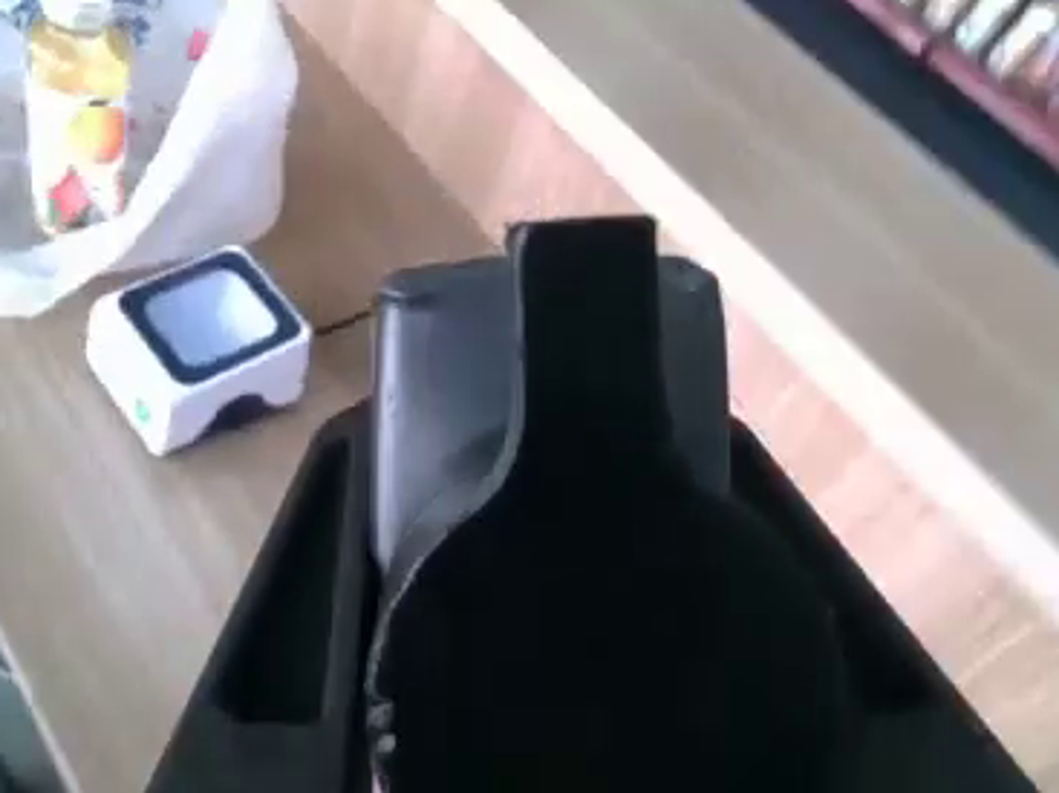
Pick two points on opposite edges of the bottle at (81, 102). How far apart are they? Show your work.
Actual span ≈ 6.1 cm
Edges: (27, 102), (125, 102)
Span in the image = 125 - 27 = 98 px
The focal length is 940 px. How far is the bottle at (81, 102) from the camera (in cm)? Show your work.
Distance = focal length × actual span / span in the image = 940 × 6.1 / 98 = 58.5 cm
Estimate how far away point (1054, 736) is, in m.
0.541
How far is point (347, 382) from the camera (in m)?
0.671
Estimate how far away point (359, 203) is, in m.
0.804
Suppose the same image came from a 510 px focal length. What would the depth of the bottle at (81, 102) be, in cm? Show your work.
Distance = focal length × actual span / span in the image = 510 × 6.1 / 98 = 31.7 cm
